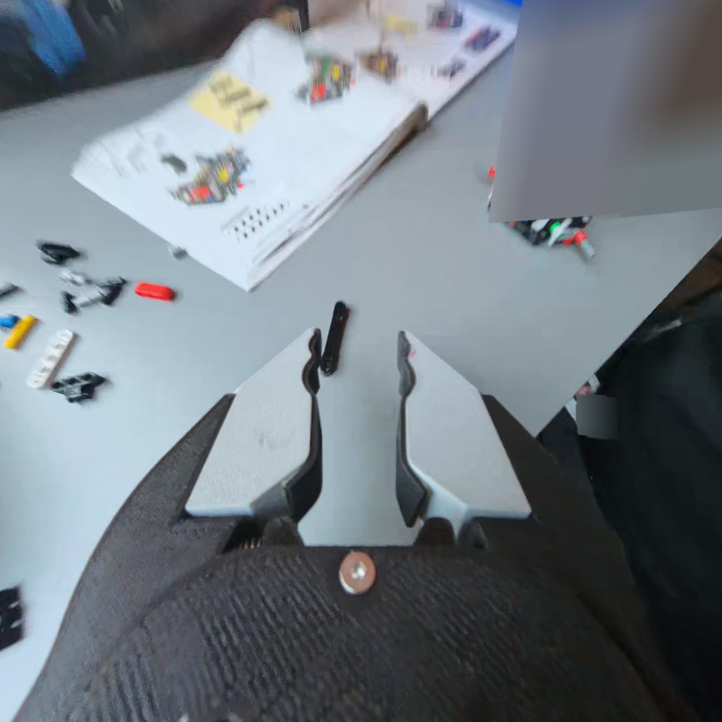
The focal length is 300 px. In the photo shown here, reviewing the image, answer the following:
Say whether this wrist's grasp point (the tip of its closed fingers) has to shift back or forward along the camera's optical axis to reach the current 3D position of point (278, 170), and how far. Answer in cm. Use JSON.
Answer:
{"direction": "forward", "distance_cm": 11.4}

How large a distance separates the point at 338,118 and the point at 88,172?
220 mm

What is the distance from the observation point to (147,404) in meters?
0.186

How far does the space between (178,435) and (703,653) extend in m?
0.379

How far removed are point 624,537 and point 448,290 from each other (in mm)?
254

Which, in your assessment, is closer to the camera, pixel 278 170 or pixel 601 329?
pixel 601 329

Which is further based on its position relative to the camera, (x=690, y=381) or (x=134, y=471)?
(x=690, y=381)

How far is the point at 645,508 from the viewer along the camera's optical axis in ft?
0.799

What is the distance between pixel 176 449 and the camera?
0.076 m

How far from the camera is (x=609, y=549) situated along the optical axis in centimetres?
5.7

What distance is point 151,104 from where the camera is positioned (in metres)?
0.297

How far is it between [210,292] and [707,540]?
1.283 ft

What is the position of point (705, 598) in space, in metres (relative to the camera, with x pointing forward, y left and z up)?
(0.208, -0.237, -0.163)

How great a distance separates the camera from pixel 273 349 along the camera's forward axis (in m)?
0.206

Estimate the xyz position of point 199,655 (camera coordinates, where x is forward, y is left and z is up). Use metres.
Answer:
(0.041, 0.022, -0.040)

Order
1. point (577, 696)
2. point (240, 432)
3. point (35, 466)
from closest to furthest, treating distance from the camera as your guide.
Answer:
point (577, 696), point (240, 432), point (35, 466)

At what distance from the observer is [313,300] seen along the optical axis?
22.3cm

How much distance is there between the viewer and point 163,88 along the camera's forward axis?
1.010 ft

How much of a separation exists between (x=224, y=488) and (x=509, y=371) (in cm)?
19.9

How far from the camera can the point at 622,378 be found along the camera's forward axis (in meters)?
0.280

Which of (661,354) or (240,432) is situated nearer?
(240,432)

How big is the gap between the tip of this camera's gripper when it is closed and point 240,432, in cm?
8.6

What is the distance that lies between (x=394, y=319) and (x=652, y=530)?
26.2cm

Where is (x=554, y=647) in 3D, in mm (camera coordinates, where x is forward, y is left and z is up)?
(42, -27, -40)

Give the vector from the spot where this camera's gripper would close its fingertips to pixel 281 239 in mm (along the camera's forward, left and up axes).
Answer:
(85, 62, 80)

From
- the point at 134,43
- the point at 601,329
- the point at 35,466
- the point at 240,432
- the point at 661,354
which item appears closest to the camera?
the point at 240,432

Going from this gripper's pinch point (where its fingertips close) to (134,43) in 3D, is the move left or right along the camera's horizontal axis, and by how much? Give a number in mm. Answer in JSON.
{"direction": "left", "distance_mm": 214}
